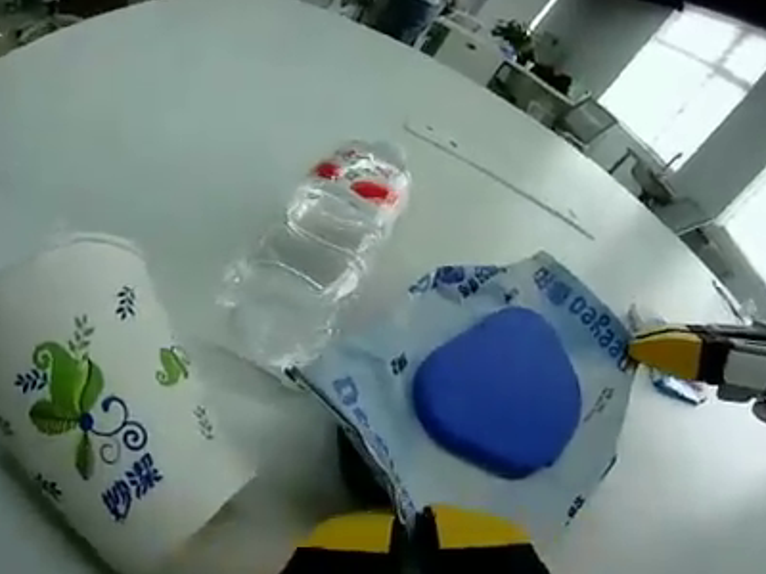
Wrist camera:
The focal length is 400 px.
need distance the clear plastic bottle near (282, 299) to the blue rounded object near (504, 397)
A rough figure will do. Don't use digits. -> ninety-seven millimetres
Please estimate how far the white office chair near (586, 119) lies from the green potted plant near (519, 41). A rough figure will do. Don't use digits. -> nine hundred eighty-four millimetres
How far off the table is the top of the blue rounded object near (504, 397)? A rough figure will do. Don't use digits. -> forty-one millimetres
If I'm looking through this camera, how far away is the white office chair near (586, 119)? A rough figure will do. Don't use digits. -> two thousand six hundred ninety-one millimetres
